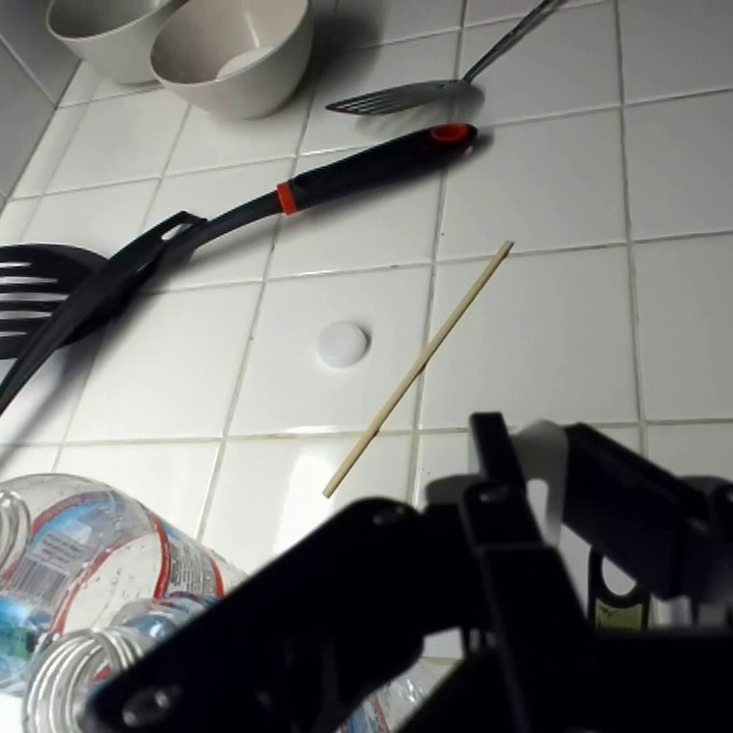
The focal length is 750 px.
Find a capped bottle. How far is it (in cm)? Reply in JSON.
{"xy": [83, 571], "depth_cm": 20.6}
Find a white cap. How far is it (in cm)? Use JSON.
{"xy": [343, 345], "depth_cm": 42.6}
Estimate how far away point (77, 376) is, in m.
0.482
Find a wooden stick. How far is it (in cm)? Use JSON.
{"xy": [420, 367], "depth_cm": 40.6}
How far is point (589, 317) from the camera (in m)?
0.392
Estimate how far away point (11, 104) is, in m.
0.628
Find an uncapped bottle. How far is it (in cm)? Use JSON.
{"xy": [79, 672], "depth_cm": 15.4}
